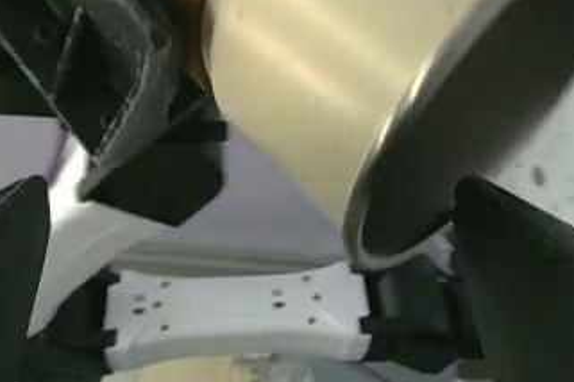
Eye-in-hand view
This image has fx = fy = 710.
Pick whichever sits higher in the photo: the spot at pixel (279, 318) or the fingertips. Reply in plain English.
In the photo, the fingertips appear higher than the spot at pixel (279, 318).

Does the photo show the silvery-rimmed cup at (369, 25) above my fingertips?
Yes.

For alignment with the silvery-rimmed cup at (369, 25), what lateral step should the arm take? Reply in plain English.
Something like 1.6 cm to the right.

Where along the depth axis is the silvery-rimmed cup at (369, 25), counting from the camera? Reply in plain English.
About 9.2 cm from the camera.

